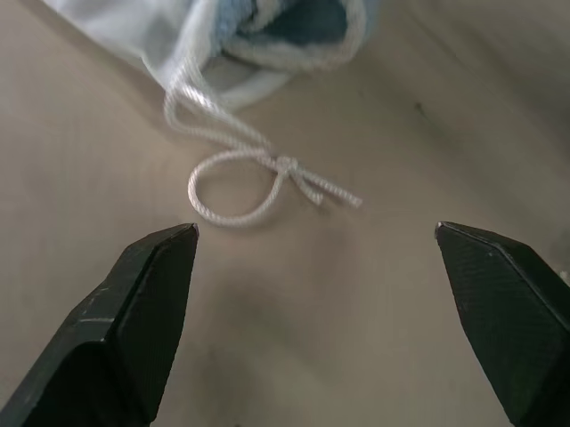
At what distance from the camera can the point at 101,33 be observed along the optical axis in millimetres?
120

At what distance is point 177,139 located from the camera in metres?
0.130

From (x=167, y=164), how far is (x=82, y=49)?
0.054m

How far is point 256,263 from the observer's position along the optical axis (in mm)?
122

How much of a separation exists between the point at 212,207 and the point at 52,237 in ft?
0.164

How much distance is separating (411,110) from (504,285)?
0.124 meters

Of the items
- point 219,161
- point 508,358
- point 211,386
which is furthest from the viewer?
point 219,161

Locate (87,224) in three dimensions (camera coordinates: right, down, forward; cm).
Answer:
(-6.1, 0.3, 10.8)

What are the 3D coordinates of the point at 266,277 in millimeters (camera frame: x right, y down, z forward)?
(-6, 22, 120)

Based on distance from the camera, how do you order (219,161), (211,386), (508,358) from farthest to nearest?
1. (219,161)
2. (211,386)
3. (508,358)

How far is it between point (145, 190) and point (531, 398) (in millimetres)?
116

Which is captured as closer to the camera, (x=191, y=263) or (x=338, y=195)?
(x=191, y=263)

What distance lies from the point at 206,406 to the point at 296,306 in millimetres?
42

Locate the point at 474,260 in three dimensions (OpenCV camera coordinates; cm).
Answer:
(4.4, 1.1, 8.2)

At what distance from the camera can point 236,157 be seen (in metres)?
0.133

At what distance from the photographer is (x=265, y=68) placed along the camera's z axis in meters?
0.148

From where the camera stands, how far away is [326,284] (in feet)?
0.419

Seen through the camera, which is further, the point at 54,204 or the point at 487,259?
the point at 54,204

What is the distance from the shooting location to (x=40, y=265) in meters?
0.098

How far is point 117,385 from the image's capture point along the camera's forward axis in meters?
0.060

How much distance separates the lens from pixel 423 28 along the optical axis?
20.6 cm

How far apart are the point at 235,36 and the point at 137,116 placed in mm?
51

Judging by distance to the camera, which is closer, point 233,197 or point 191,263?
point 191,263
